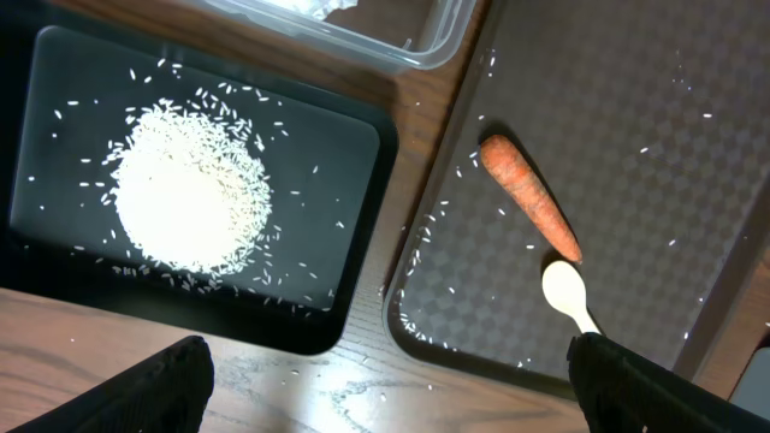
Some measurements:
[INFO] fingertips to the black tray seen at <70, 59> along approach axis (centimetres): 22.1
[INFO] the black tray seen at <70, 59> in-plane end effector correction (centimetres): 22.3 to the left, then 5.2 up
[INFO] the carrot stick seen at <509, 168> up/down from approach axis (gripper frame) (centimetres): 2.4 down
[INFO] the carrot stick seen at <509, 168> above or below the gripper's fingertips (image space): above
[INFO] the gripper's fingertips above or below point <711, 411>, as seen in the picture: above
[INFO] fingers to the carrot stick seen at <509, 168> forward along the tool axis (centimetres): 20.8
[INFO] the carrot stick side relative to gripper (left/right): right
